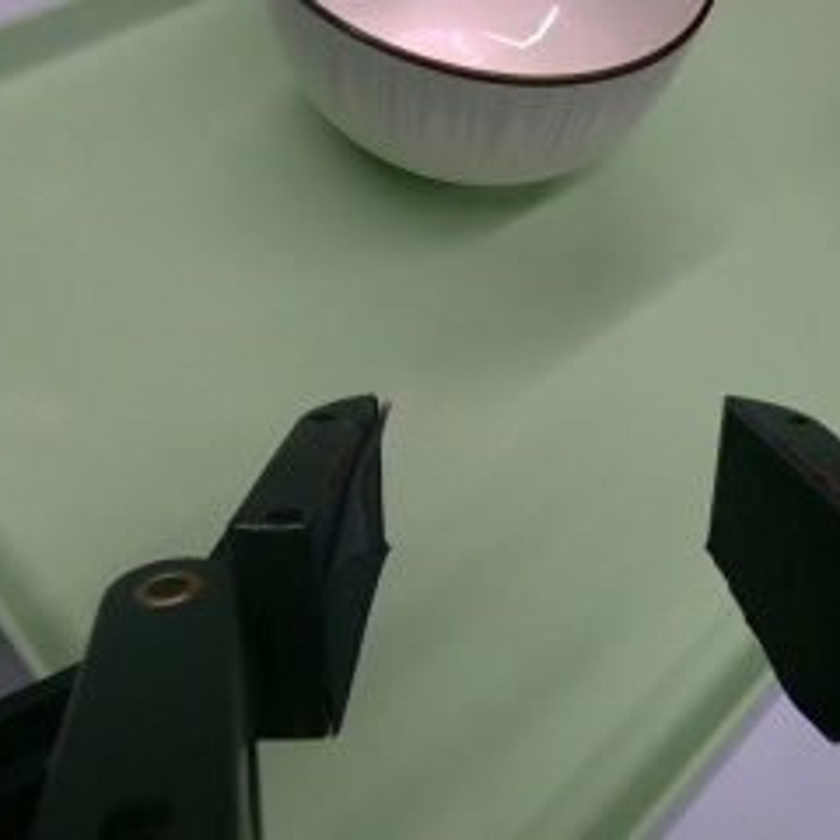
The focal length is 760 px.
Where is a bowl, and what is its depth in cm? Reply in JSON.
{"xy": [488, 85], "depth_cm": 16.1}
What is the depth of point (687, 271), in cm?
23.0
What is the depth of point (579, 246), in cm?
22.8
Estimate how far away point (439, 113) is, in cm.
17.0
